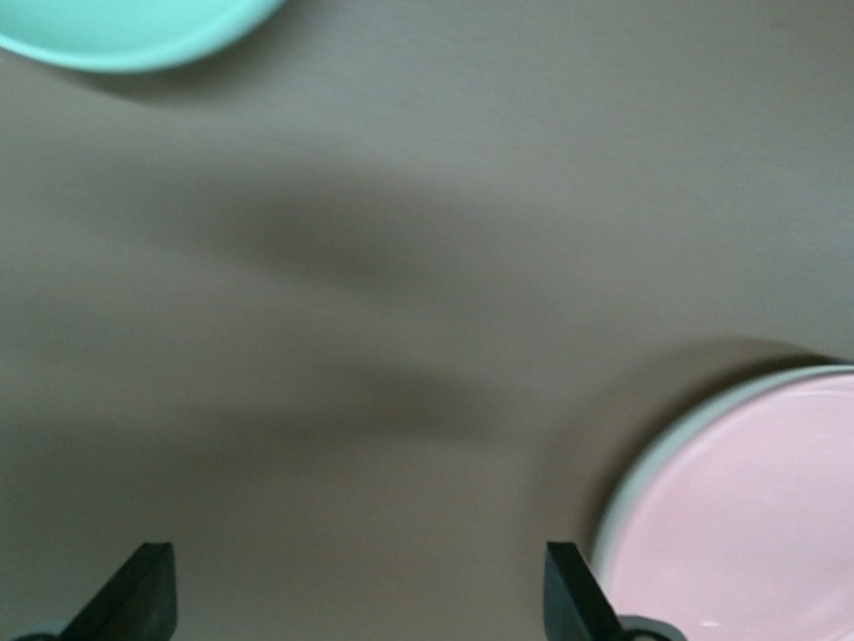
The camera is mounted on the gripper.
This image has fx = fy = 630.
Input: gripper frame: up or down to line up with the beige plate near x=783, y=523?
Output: You'd move down.
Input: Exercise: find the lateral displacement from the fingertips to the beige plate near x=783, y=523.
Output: It comes to 197 millimetres to the right.
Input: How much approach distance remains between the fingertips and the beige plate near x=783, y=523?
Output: Roughly 134 millimetres.
